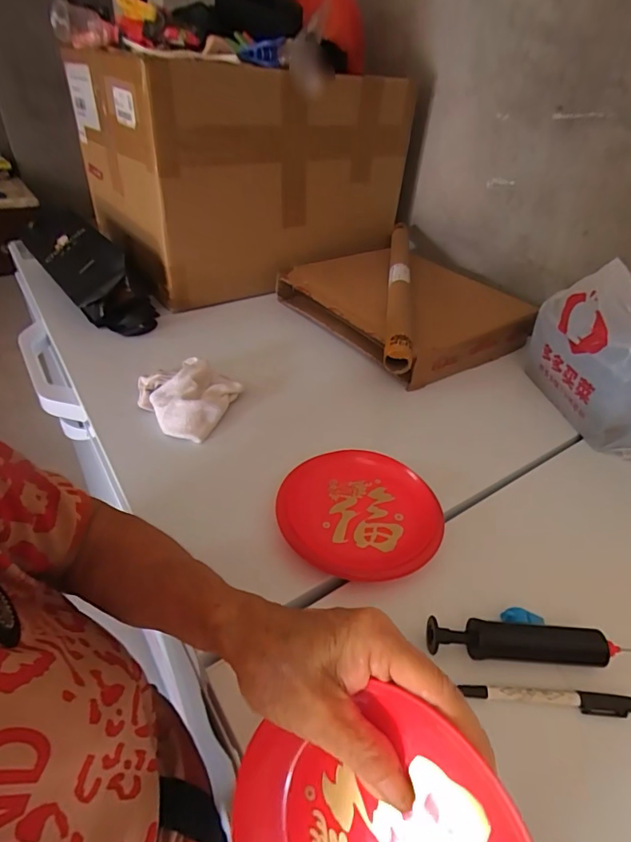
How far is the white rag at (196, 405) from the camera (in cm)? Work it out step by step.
Opposite edges: (141, 376), (214, 430)
Physical span ≈ 11.7 cm
Apparent span = √((214 − 141)² + (430 − 376)²) = 91 px
Focal length ≈ 450 px
Depth = focal length × physical span ÷ apparent span = 450 × 11.7 ÷ 91 = 57.9 cm
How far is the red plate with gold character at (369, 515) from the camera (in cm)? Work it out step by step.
Opposite edges: (275, 515), (444, 515)
Physical span ≈ 17.3 cm
Apparent span = 444 − 275 = 169 px
Depth = focal length × physical span ÷ apparent span = 450 × 17.3 ÷ 169 = 46.1 cm
